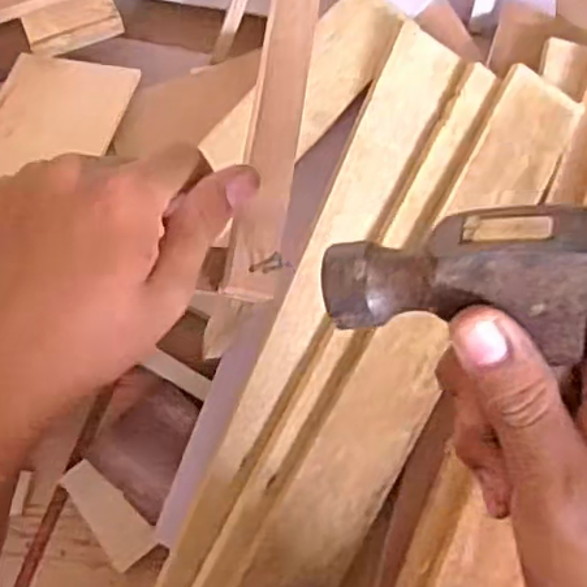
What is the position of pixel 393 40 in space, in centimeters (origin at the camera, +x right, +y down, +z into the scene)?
(9.1, -23.4, 68.8)

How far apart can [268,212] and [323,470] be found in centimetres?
35.9

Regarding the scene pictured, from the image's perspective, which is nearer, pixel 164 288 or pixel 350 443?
pixel 164 288

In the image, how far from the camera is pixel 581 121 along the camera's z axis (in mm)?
716

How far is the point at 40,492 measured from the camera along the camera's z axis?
2.214 ft

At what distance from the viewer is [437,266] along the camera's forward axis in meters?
0.244

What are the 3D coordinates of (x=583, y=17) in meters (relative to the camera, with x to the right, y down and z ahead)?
(0.333, -0.321, 0.885)

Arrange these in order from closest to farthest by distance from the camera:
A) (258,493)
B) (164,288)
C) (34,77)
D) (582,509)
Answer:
(582,509) < (164,288) < (258,493) < (34,77)

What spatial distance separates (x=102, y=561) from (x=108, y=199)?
1.512 ft

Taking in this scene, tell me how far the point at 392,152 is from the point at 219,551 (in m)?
0.371

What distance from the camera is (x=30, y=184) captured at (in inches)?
11.49

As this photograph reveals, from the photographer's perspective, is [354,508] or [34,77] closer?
[354,508]

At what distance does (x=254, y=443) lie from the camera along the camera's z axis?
2.121 ft

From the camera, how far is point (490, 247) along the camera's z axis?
23.8cm

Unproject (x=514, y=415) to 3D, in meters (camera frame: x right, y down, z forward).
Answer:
(0.067, 0.037, 0.246)

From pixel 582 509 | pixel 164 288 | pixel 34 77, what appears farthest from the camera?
pixel 34 77

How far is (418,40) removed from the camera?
0.695 meters

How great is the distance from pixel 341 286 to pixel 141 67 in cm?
54.5

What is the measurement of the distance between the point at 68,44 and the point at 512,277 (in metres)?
0.627

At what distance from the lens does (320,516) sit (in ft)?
2.093

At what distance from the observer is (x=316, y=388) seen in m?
0.651

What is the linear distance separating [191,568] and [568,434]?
1.521 feet

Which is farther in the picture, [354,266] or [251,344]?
[251,344]
